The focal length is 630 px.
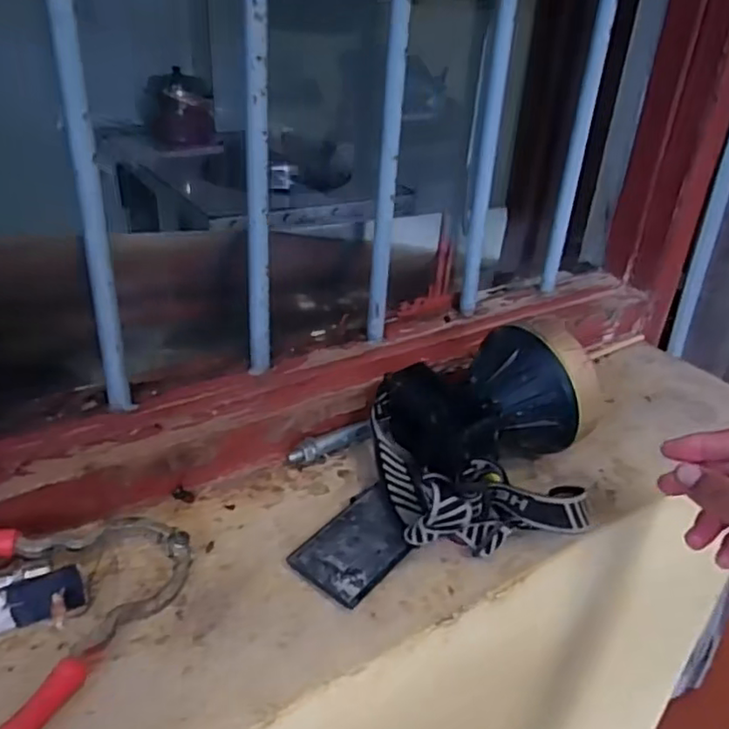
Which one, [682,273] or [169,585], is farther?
[682,273]

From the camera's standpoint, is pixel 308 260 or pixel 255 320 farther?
pixel 308 260

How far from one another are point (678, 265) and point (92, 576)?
2.020 feet

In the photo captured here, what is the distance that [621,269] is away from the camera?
666 millimetres

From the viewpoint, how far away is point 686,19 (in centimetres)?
55.1

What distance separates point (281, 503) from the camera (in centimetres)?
42.5

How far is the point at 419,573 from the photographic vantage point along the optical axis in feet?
1.250

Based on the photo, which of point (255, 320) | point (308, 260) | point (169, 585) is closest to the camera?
point (169, 585)

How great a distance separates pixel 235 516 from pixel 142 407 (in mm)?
98

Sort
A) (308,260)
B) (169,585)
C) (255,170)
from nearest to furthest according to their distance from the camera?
(169,585) → (255,170) → (308,260)

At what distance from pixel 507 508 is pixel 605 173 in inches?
17.09

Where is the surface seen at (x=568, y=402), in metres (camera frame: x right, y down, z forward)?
(0.136, 0.025, 0.422)

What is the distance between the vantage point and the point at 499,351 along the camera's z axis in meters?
0.446

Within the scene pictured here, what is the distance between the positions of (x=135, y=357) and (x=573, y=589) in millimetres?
391

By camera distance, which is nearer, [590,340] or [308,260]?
[308,260]

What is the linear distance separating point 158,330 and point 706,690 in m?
1.351

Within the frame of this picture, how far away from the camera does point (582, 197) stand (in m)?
0.692

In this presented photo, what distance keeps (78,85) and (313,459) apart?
10.61 inches

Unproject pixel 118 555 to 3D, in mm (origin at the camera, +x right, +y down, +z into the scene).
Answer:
(-145, 112, 374)

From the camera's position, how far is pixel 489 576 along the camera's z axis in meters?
0.378

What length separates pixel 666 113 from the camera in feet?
1.934

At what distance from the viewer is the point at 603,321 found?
628 millimetres

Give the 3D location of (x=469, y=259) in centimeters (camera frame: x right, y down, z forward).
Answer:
(9.0, -9.0, 54.6)
